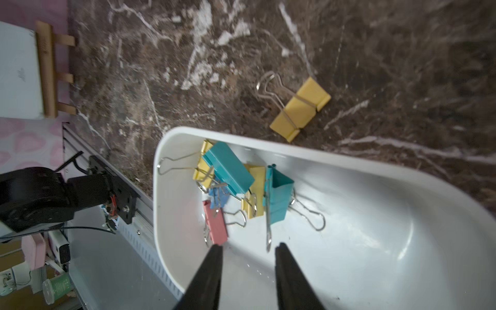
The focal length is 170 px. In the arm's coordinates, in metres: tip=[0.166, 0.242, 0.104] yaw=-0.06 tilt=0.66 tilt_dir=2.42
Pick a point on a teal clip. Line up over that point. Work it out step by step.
Teal clip: pixel (231, 172)
Going straight down, the gripper lands at: (295, 203)
Offset right in the picture ≈ -0.047 m
Offset up in the picture ≈ 0.031 m
Picture right, in the arm's axes = (cos(yaw), sin(yaw)) = (cos(-0.06), sin(-0.06)) = (0.998, -0.060)
Picture up, in the arm's axes = (-sin(yaw), cos(yaw)) = (0.060, 0.998)
Move = offset right × picture right + offset up × picture up = -0.047 × (0.998, -0.060) + 0.031 × (0.060, 0.998) = (-0.045, 0.034) m
Goal = tip + move = (0.166, 0.242) + (-0.045, 0.034) = (0.121, 0.276) m
Length of the move = √((-0.045)² + 0.034²) = 0.056 m
Lined up before the move (within 0.02 m)? 0.056 ≥ 0.02, so no
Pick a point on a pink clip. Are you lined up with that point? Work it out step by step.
Pink clip: pixel (216, 224)
Going straight down, the gripper lands at: (295, 203)
Offset right in the picture ≈ -0.095 m
Offset up in the picture ≈ -0.040 m
Picture right, in the arm's axes = (cos(yaw), sin(yaw)) = (cos(-0.06), sin(-0.06)) = (0.998, -0.060)
Picture up, in the arm's axes = (-sin(yaw), cos(yaw)) = (0.060, 0.998)
Move = offset right × picture right + offset up × picture up = -0.095 × (0.998, -0.060) + (-0.040) × (0.060, 0.998) = (-0.097, -0.034) m
Goal = tip + move = (0.166, 0.242) + (-0.097, -0.034) = (0.069, 0.208) m
Length of the move = √((-0.097)² + (-0.034)²) = 0.103 m
Lined up (within 0.02 m)? 0.103 ≥ 0.02, so no
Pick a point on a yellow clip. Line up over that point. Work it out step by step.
Yellow clip: pixel (199, 176)
Going straight down, the gripper lands at: (295, 203)
Offset right in the picture ≈ -0.113 m
Offset up in the picture ≈ 0.017 m
Picture right, in the arm's axes = (cos(yaw), sin(yaw)) = (cos(-0.06), sin(-0.06)) = (0.998, -0.060)
Picture up, in the arm's axes = (-sin(yaw), cos(yaw)) = (0.060, 0.998)
Move = offset right × picture right + offset up × picture up = -0.113 × (0.998, -0.060) + 0.017 × (0.060, 0.998) = (-0.112, 0.024) m
Goal = tip + move = (0.166, 0.242) + (-0.112, 0.024) = (0.054, 0.266) m
Length of the move = √((-0.112)² + 0.024²) = 0.115 m
Lined up before the move (within 0.02 m)? 0.115 ≥ 0.02, so no
